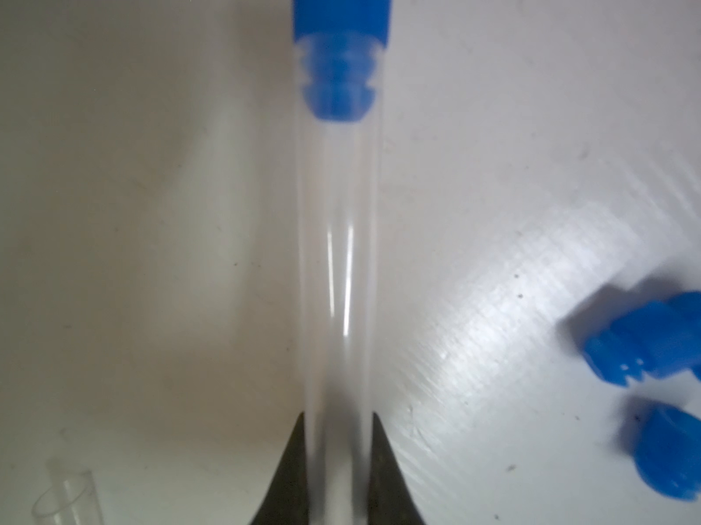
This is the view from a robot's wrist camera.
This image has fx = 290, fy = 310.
The left/right displacement of the blue stopper at column 674, row 325 relative to the tool tip is 8 centimeters to the right.
To line up on the blue stopper at column 674, row 325, the camera view shows the gripper should go up.
